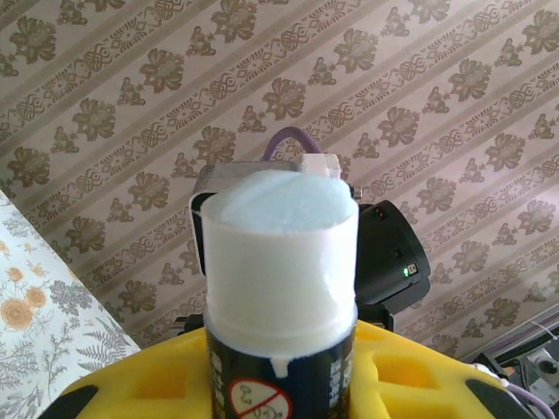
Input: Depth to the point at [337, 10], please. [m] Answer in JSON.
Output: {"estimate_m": 0.569}
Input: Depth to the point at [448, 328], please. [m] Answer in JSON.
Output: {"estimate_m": 0.724}
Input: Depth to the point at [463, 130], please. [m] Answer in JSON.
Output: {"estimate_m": 0.629}
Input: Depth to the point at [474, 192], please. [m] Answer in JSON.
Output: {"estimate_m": 0.658}
